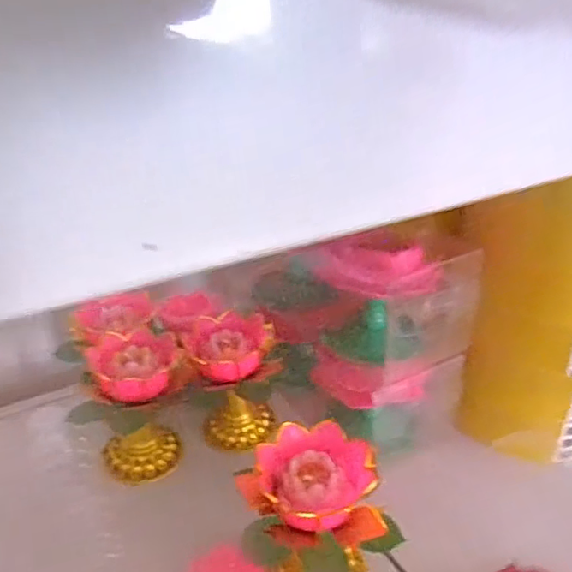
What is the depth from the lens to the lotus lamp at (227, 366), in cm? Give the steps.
Edge pixels: (221, 313), (253, 448)
Physical span across the view: about 11.9 cm
Span in pixels = sqrt((253 - 221)^2 + (448 - 313)^2) = 139 px
Focal length: about 550 px
Depth = focal length * physical span / span in pixels = 550 * 11.9 / 139 = 47.1 cm
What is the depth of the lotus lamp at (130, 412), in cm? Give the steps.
Edge pixels: (132, 330), (132, 484)
Physical span across the view: about 12.6 cm
Span in pixels = 484 - 330 = 154 px
Depth = focal length * physical span / span in pixels = 550 * 12.6 / 154 = 45.0 cm
